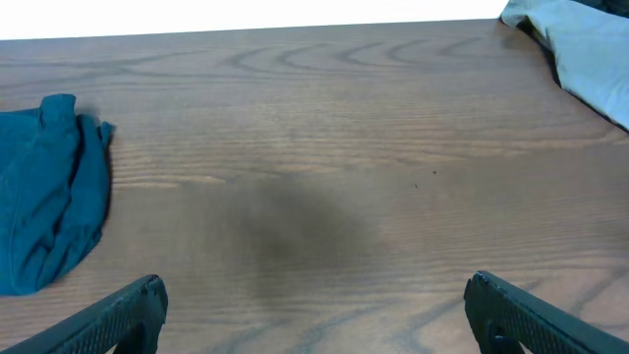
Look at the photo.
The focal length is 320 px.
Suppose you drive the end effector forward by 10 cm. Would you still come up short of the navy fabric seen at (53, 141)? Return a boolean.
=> True
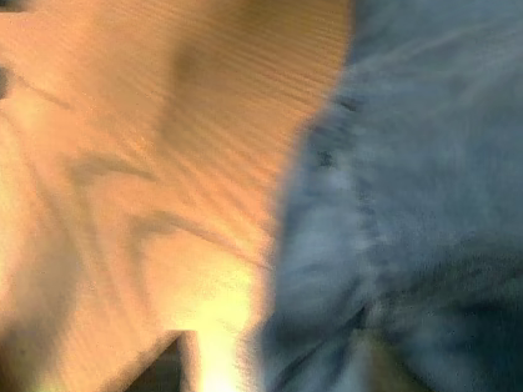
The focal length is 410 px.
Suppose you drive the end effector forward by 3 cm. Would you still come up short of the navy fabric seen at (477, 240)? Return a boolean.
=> True
